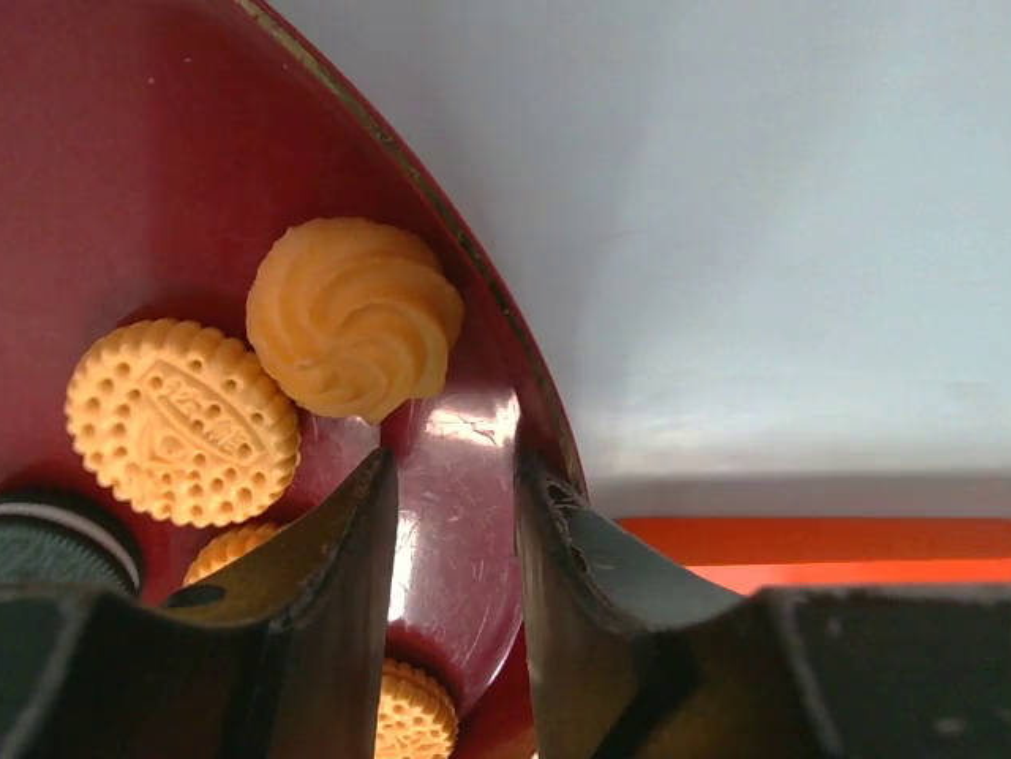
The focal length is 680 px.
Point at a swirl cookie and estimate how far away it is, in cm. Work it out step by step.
Pixel: (354, 315)
Opposite edges: (251, 286), (449, 352)
Span in pixels = sqrt((449 - 251)^2 + (352 - 286)^2) = 209 px
True span ≈ 3.5 cm
Depth = focal length * true span / span in pixels = 680 * 3.5 / 209 = 11.4 cm
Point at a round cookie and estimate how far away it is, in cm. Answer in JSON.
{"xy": [182, 419], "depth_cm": 13.0}
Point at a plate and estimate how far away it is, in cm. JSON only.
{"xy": [27, 190], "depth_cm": 12.1}
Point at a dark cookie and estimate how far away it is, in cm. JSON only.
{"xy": [41, 539], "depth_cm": 14.5}
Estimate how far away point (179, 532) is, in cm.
15.4
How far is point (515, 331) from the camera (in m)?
0.13
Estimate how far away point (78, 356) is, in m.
0.14
